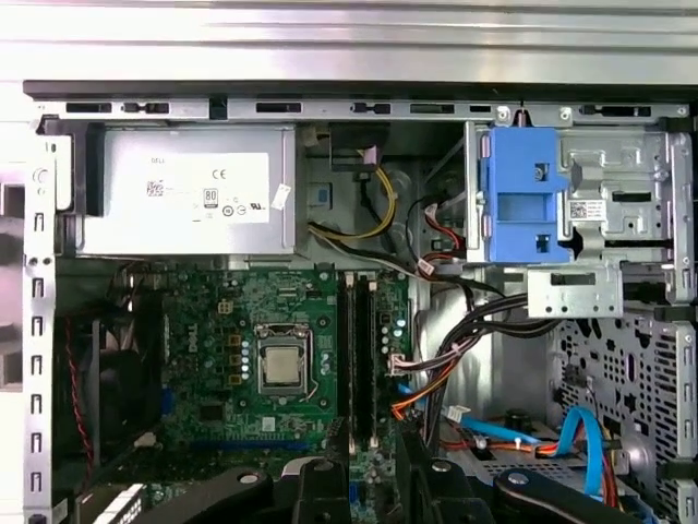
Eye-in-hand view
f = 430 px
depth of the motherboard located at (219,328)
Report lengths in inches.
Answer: Maybe 15.9 inches.
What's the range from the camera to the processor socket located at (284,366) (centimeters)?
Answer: 40.0 centimeters from the camera.
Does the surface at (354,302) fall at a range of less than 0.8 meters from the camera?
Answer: yes
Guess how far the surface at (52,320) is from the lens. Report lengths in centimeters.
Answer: Somewhere near 24.9 centimeters.
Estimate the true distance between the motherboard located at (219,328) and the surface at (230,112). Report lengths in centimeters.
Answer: roughly 21.6 centimeters
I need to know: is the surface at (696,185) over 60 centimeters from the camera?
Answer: no
